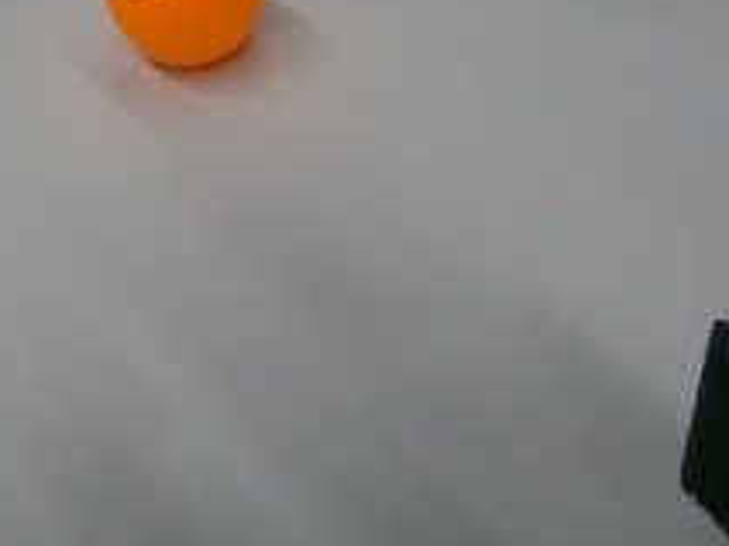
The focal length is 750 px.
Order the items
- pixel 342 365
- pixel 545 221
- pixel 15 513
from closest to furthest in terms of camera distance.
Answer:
pixel 15 513 → pixel 342 365 → pixel 545 221

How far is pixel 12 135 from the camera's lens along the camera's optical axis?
17.8 cm

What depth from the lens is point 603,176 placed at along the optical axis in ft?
0.580

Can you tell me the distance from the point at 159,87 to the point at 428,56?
70mm

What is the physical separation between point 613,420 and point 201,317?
8.0 cm

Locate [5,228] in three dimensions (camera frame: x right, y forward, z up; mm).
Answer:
(-82, 162, 10)

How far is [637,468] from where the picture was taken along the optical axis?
0.451ft

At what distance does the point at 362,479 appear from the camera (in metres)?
0.133

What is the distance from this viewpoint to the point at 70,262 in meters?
0.157

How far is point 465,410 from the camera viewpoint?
5.60 inches

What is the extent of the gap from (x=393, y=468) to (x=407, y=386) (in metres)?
0.017

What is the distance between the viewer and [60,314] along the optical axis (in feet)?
0.490

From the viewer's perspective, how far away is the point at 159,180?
172mm

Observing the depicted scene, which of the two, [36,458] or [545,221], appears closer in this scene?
[36,458]

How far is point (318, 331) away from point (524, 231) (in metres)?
0.051

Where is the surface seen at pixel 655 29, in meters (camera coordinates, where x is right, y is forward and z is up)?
(0.074, 0.208, 0.064)

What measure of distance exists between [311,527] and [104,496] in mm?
37

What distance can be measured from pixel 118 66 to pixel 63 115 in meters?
0.022

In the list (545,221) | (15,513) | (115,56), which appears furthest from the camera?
(115,56)

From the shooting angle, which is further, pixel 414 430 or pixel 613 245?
pixel 613 245

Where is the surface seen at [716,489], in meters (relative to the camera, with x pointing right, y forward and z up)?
(0.040, 0.092, -0.025)

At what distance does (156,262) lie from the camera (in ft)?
0.518
